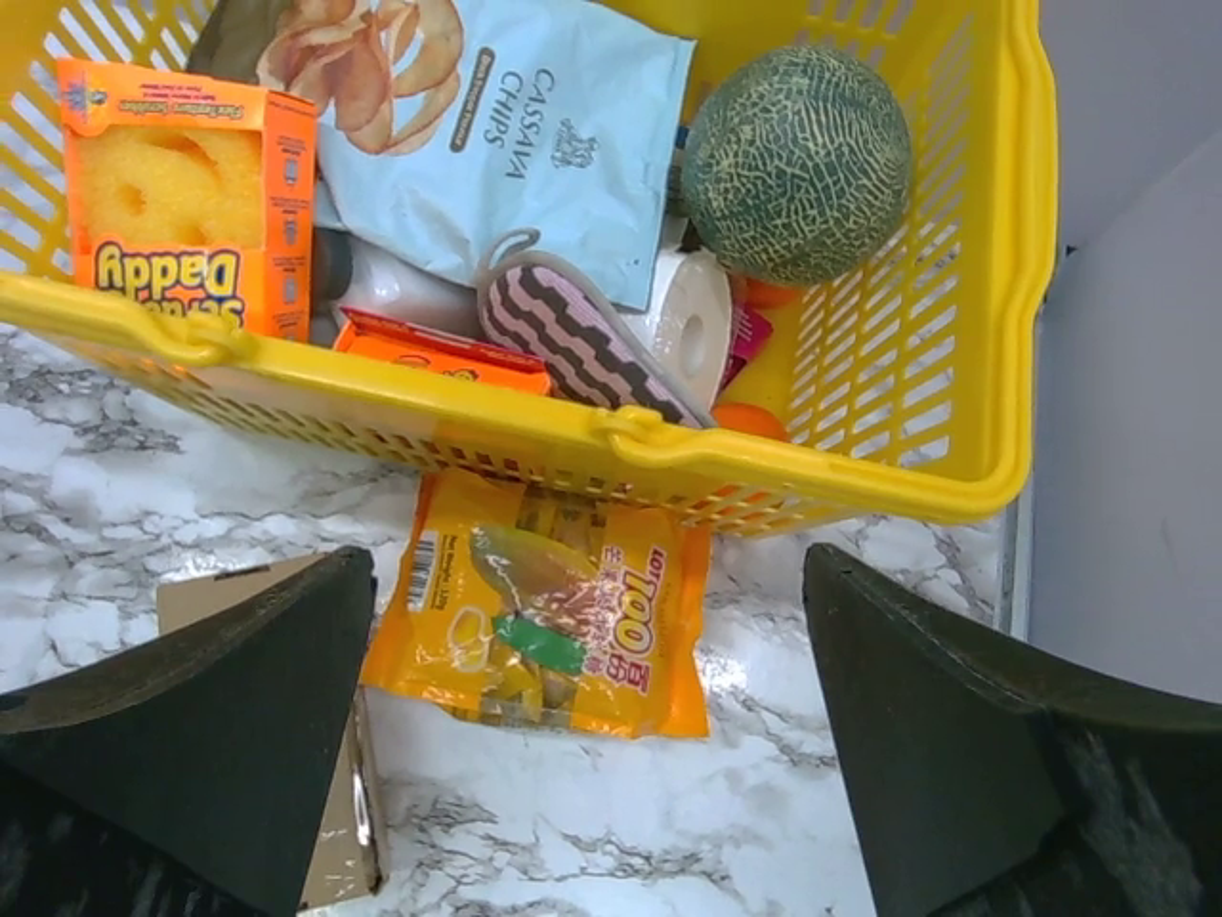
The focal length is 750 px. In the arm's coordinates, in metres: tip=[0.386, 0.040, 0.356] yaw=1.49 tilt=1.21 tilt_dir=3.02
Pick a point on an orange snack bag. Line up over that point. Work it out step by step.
Orange snack bag: pixel (545, 621)
Spot straight below the gripper: (556, 663)
Gap right in the image ~ -0.007 m
Gap up in the image ~ 0.021 m
Image right, in the arm's axes = (cos(yaw), sin(yaw)) = (cos(1.49), sin(1.49)) = (0.081, 0.997)
Image up, in the arm's axes = (-sin(yaw), cos(yaw)) = (-0.997, 0.081)
Move = gap right * image right + gap up * image up = -0.007 * (0.081, 0.997) + 0.021 * (-0.997, 0.081) = (-0.022, -0.005) m
Target = tip + move = (0.386, 0.040) + (-0.022, -0.005) = (0.364, 0.035) m
Length of the move = sqrt((-0.022)**2 + (-0.005)**2) = 0.023 m
Lined up before moving (within 0.02 m)? 0.023 >= 0.02, so no
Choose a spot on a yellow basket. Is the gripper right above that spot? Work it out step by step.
Yellow basket: pixel (571, 430)
Spot straight below the gripper: (556, 663)
Gap right in the image ~ 0.000 m
Gap up in the image ~ 0.068 m
Image right, in the arm's axes = (cos(yaw), sin(yaw)) = (cos(1.49), sin(1.49)) = (0.081, 0.997)
Image up, in the arm's axes = (-sin(yaw), cos(yaw)) = (-0.997, 0.081)
Move = gap right * image right + gap up * image up = 0.000 * (0.081, 0.997) + 0.068 * (-0.997, 0.081) = (-0.068, 0.006) m
Target = tip + move = (0.386, 0.040) + (-0.068, 0.006) = (0.318, 0.046) m
Length of the move = sqrt((-0.068)**2 + 0.006**2) = 0.068 m
Lined up (within 0.02 m)? 0.068 >= 0.02, so no
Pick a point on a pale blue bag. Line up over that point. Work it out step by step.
Pale blue bag: pixel (537, 134)
Spot straight below the gripper: (556, 663)
Gap right in the image ~ -0.017 m
Gap up in the image ~ 0.271 m
Image right, in the arm's axes = (cos(yaw), sin(yaw)) = (cos(1.49), sin(1.49)) = (0.081, 0.997)
Image up, in the arm's axes = (-sin(yaw), cos(yaw)) = (-0.997, 0.081)
Move = gap right * image right + gap up * image up = -0.017 * (0.081, 0.997) + 0.271 * (-0.997, 0.081) = (-0.272, 0.005) m
Target = tip + move = (0.386, 0.040) + (-0.272, 0.005) = (0.114, 0.045) m
Length of the move = sqrt((-0.272)**2 + 0.005**2) = 0.272 m
Lined up before moving (within 0.02 m)? 0.272 >= 0.02, so no
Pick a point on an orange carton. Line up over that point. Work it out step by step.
Orange carton: pixel (182, 190)
Spot straight below the gripper: (556, 663)
Gap right in the image ~ -0.177 m
Gap up in the image ~ 0.199 m
Image right, in the arm's axes = (cos(yaw), sin(yaw)) = (cos(1.49), sin(1.49)) = (0.081, 0.997)
Image up, in the arm's axes = (-sin(yaw), cos(yaw)) = (-0.997, 0.081)
Move = gap right * image right + gap up * image up = -0.177 * (0.081, 0.997) + 0.199 * (-0.997, 0.081) = (-0.213, -0.160) m
Target = tip + move = (0.386, 0.040) + (-0.213, -0.160) = (0.173, -0.120) m
Length of the move = sqrt((-0.213)**2 + (-0.160)**2) = 0.266 m
Lined up before moving (within 0.02 m)? 0.266 >= 0.02, so no
